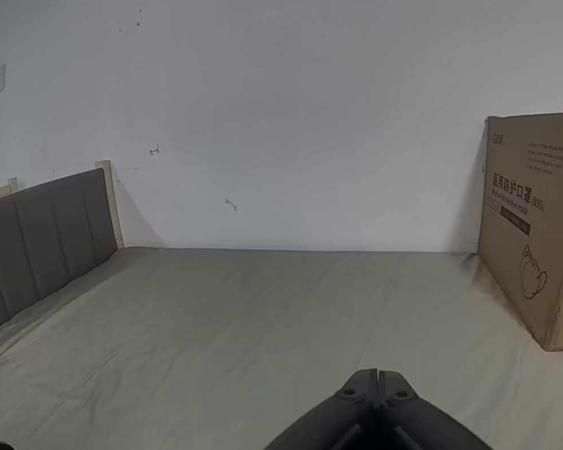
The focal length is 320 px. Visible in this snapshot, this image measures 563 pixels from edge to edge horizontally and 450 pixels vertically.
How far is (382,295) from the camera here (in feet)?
2.631

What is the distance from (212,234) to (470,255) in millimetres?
986

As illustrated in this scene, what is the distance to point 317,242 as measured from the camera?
1.182m

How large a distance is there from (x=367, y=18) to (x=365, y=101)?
0.968ft

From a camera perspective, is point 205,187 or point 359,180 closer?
point 359,180

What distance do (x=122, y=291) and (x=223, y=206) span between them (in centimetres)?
48.8

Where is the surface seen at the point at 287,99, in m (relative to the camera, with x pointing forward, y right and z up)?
(1.071, 0.006, 0.428)

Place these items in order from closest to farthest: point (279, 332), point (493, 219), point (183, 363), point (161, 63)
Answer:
point (183, 363), point (279, 332), point (493, 219), point (161, 63)

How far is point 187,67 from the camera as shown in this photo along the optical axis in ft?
3.734

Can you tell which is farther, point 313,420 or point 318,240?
point 318,240

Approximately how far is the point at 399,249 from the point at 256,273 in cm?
51.6

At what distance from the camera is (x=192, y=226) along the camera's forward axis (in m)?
1.312

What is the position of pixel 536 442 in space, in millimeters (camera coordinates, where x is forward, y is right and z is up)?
(291, 346, -326)

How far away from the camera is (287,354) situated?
0.614 metres

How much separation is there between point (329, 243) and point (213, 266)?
42.2 centimetres

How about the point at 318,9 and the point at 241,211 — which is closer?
the point at 318,9

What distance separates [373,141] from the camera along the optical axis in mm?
1031

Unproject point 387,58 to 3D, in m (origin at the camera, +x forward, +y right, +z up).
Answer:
(0.939, 0.319, 0.556)

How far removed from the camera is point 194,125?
1.192 meters

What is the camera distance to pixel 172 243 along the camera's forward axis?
53.51 inches

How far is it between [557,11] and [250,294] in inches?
55.57

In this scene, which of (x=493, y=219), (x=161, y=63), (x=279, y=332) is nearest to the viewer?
(x=279, y=332)

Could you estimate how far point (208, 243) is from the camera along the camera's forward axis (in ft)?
4.297
